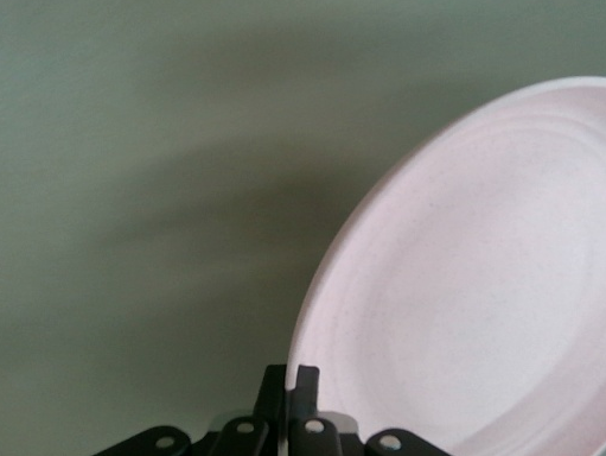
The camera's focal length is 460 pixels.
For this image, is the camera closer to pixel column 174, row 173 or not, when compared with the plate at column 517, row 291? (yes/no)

No.

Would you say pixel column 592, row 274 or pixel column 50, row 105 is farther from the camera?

pixel column 50, row 105

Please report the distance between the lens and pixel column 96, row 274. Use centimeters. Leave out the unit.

27.2

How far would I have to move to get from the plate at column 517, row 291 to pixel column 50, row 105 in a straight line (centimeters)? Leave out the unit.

24.1

